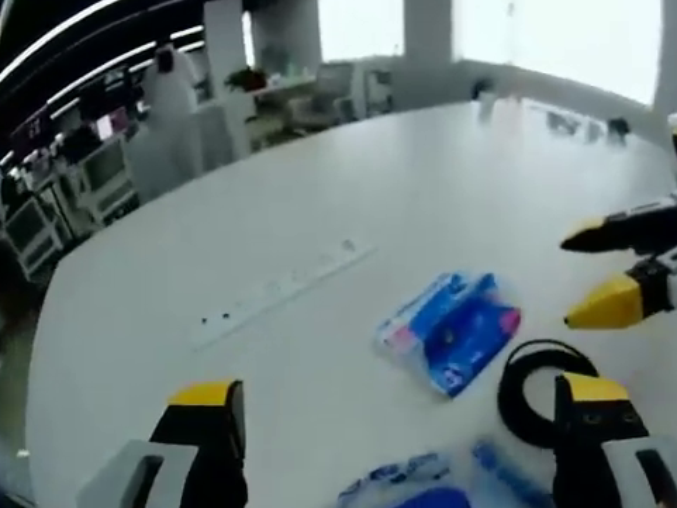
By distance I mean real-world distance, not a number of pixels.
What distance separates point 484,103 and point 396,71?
84.31 inches

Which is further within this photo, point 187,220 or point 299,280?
point 187,220

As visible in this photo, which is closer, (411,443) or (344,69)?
(411,443)

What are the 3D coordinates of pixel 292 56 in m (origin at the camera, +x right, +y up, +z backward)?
(-0.948, 3.346, -4.307)

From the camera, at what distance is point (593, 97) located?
1.28 metres

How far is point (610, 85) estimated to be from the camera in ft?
3.71

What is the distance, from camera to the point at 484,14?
5.314 ft

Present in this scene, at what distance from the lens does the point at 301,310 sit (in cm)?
35.2

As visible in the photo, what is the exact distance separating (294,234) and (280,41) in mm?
5531

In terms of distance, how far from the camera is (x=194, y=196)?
0.69 metres

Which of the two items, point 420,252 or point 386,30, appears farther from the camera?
point 386,30

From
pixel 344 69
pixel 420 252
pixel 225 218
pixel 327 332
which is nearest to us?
pixel 327 332

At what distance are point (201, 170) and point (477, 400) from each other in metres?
1.17

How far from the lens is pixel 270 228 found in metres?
0.51

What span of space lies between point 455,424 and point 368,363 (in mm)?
104

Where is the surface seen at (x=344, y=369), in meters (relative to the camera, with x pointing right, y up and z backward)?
(0.003, -0.114, -0.281)

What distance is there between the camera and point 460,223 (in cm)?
43.9

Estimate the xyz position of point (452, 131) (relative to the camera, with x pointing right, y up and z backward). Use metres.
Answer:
(0.336, 0.378, -0.810)

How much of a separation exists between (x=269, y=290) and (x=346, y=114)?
2520 millimetres

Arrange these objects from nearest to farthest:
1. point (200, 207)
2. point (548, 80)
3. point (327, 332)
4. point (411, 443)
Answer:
point (411, 443) → point (327, 332) → point (200, 207) → point (548, 80)

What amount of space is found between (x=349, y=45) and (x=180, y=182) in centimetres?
322.9

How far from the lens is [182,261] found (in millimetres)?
476

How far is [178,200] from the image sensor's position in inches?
27.33
